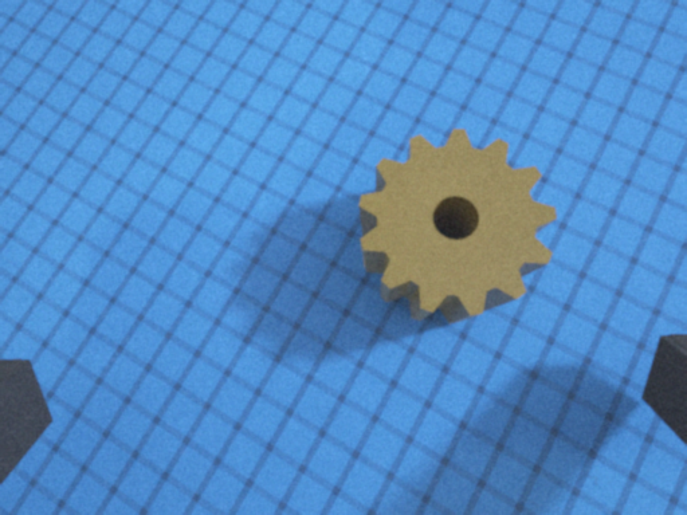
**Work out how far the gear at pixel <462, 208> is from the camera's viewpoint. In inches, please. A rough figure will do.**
3

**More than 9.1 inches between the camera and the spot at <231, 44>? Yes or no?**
no

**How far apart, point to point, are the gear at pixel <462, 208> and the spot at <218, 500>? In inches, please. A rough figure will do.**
3

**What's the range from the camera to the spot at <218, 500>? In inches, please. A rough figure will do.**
3

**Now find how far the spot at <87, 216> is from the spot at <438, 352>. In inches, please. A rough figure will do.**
3

